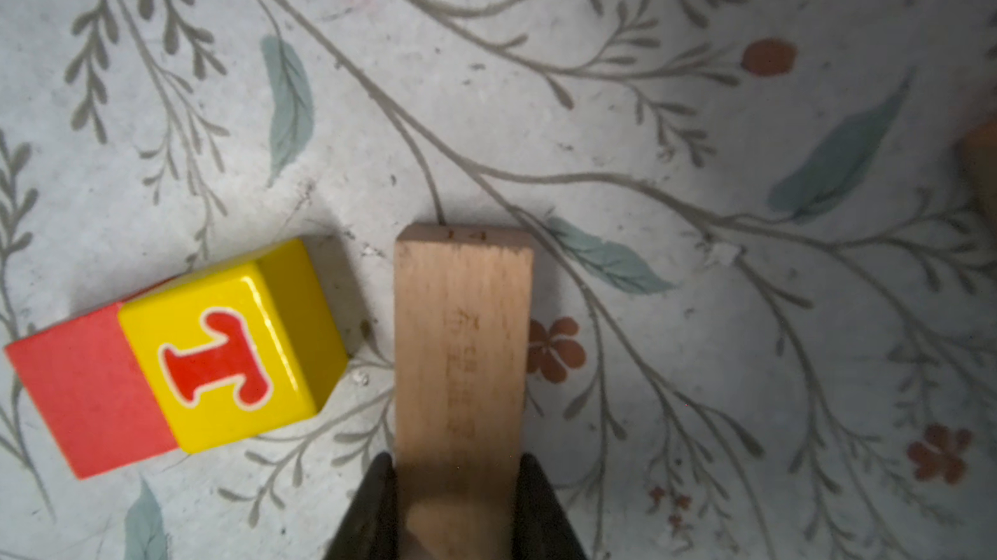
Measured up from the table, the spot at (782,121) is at 0 inches.
